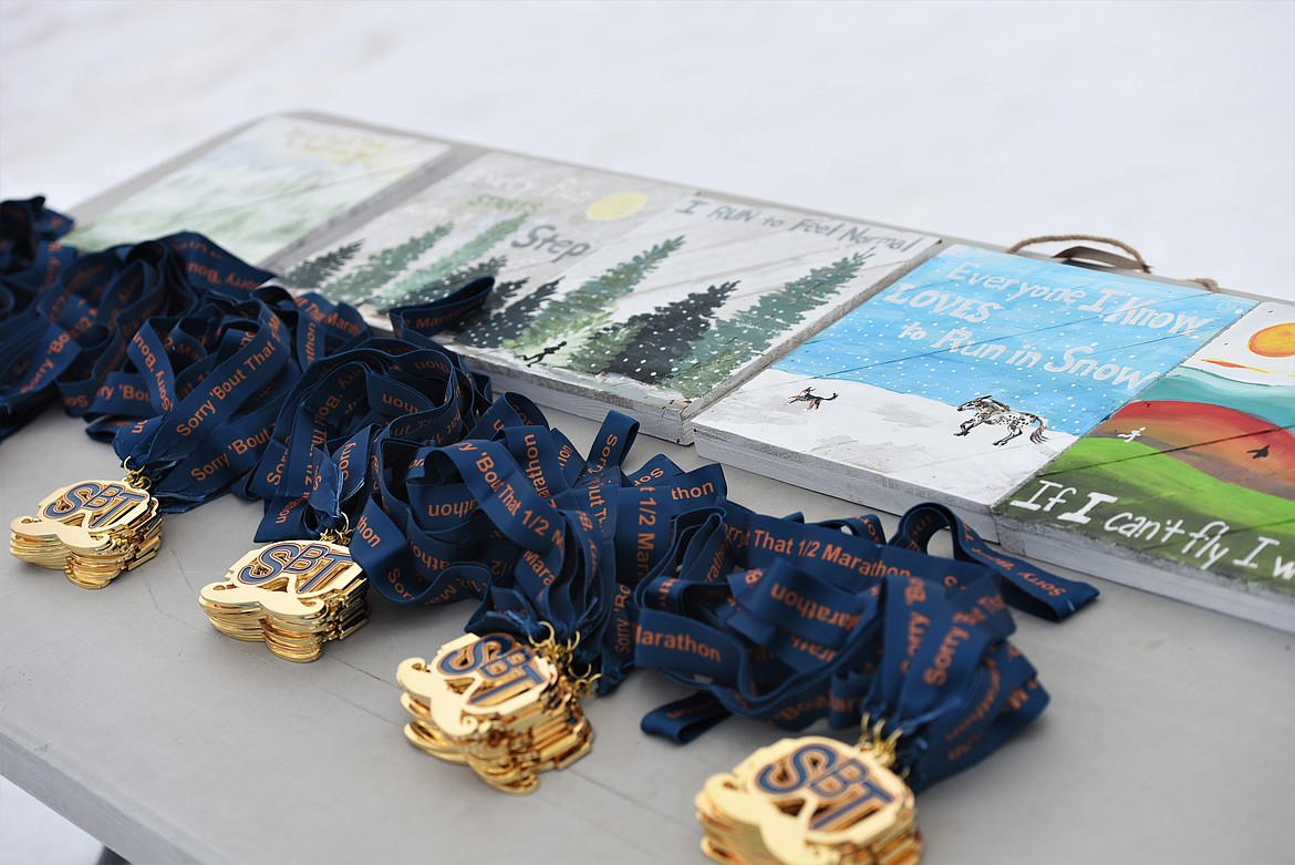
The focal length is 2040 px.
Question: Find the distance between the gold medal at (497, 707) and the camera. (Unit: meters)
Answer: 0.758 m

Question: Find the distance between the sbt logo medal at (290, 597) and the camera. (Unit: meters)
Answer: 0.836 m

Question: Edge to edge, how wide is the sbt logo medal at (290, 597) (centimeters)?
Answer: 6.9 cm

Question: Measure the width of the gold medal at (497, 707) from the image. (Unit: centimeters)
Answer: 7.5 cm

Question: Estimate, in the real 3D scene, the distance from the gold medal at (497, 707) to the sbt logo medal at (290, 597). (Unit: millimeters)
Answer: 124 mm

